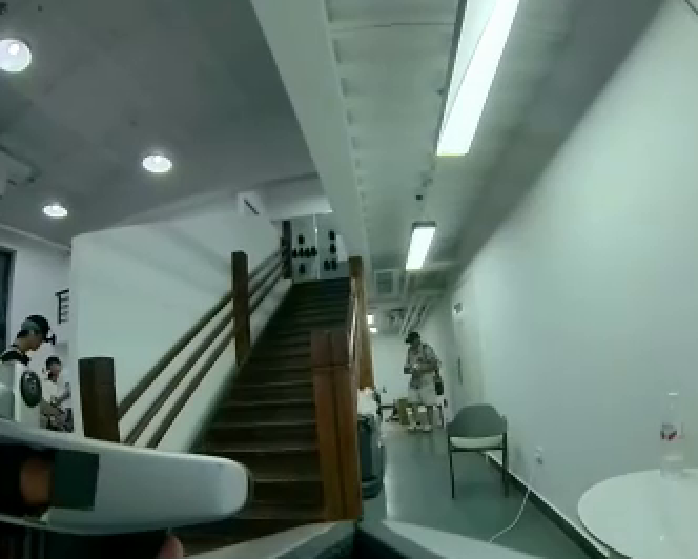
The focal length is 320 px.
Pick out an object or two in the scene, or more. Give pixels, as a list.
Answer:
- staircase [282,381]

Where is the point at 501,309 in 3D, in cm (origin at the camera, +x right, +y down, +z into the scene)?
(138.3, 23.4, 272.9)

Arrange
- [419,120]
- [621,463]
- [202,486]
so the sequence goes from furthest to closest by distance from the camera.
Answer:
[419,120] > [621,463] > [202,486]

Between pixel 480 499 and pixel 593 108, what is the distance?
2.733m

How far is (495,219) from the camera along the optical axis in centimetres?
276.2

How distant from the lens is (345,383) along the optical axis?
1313 mm

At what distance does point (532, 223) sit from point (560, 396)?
3.780ft

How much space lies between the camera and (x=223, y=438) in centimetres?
230.6

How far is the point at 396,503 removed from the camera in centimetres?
216.7

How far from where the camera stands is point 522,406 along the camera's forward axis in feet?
7.239

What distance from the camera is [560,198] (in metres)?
1.647

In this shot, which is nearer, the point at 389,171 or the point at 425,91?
the point at 425,91

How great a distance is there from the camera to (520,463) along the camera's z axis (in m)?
2.143

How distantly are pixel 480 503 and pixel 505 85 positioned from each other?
2933 mm

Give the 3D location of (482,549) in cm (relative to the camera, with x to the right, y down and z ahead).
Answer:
(3.8, 7.3, 6.3)

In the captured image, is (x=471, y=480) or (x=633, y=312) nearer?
(x=633, y=312)

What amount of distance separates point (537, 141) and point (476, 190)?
1.074 meters

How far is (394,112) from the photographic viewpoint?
199.8 cm
